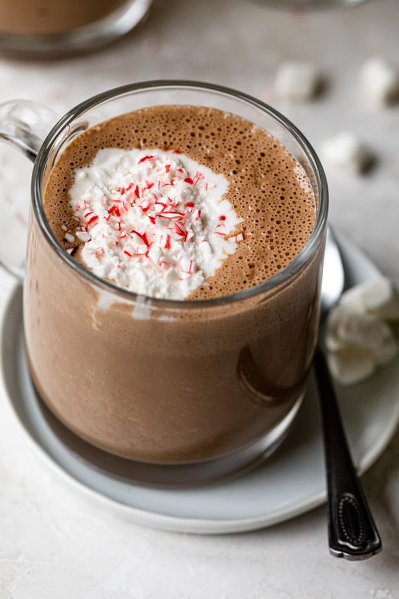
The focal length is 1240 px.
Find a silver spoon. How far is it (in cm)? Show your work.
Position in the image: (337, 450)
Opposite edges: (329, 230), (352, 559)
Span in the image = √((352 - 329)² + (559 - 230)²) = 330 px
Real span ≈ 9.7 cm
Distance = focal length × real span / span in the image = 1240 × 9.7 / 330 = 36.4 cm
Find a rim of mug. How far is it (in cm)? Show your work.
Position in the image: (174, 302)
Opposite edges: (34, 164), (324, 224)
Span in the image = √((324 - 34)² + (224 - 164)²) = 296 px
Real span ≈ 7.9 cm
Distance = focal length × real span / span in the image = 1240 × 7.9 / 296 = 33.1 cm
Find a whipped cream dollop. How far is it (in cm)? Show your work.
Position in the image: (152, 220)
Opposite edges: (69, 190), (234, 250)
Span in the image = √((234 - 69)² + (250 - 190)²) = 176 px
Real span ≈ 4.7 cm
Distance = focal length × real span / span in the image = 1240 × 4.7 / 176 = 33.1 cm
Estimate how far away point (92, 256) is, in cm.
32.5
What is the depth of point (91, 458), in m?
0.369
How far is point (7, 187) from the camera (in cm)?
47.2
